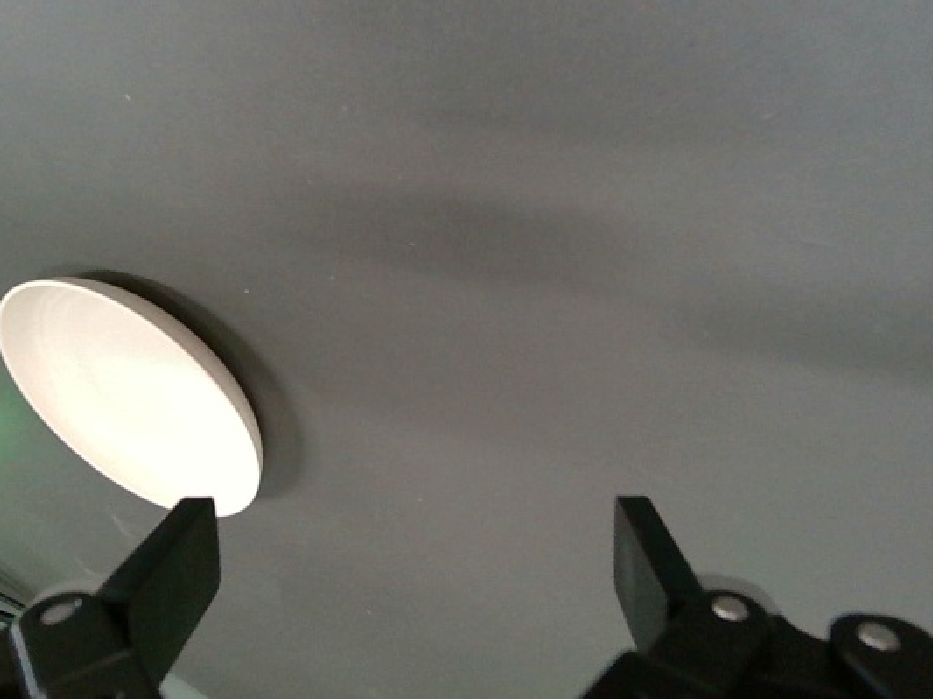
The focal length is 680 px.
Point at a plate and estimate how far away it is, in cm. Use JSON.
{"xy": [128, 410], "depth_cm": 46.4}
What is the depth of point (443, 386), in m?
0.347
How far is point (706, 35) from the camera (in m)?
0.215
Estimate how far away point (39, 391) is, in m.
0.462
